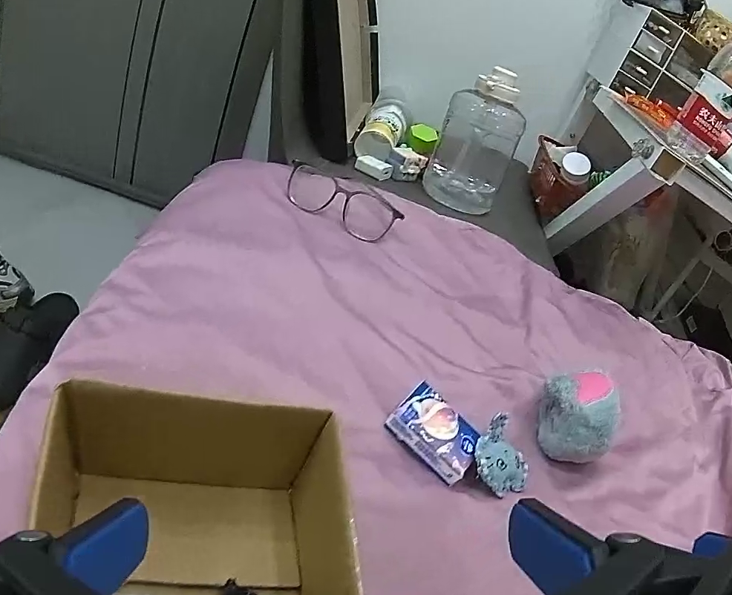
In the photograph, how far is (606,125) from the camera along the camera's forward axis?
38.33 inches

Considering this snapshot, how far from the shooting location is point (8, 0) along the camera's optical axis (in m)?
1.047

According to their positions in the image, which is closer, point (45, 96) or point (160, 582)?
point (160, 582)

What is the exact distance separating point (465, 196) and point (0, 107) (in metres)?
1.285

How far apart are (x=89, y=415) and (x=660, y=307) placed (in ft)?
3.637

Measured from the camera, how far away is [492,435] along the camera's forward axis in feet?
1.420

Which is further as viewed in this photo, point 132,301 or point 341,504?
point 132,301

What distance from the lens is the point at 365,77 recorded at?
99.4 cm

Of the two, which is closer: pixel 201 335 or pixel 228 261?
pixel 201 335

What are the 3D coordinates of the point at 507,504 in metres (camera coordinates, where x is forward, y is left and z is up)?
(0.404, -0.114, -0.160)

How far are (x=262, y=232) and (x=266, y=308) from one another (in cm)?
10.4

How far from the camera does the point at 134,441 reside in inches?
11.42

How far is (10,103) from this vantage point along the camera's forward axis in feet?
4.008

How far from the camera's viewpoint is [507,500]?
0.408m

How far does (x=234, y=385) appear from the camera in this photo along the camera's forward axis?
1.328 ft

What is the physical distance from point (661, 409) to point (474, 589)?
358mm

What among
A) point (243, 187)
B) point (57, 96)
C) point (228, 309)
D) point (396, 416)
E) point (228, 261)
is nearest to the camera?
point (396, 416)

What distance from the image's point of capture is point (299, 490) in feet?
1.080

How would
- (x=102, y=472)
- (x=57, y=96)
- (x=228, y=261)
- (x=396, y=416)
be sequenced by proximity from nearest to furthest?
(x=102, y=472), (x=396, y=416), (x=228, y=261), (x=57, y=96)

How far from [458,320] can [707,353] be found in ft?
1.516

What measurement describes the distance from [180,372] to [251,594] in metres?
0.176

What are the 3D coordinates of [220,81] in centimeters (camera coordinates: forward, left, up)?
(114.2, 31.5, 49.0)

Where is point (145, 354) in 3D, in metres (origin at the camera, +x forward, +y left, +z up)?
(0.391, 0.165, -0.041)
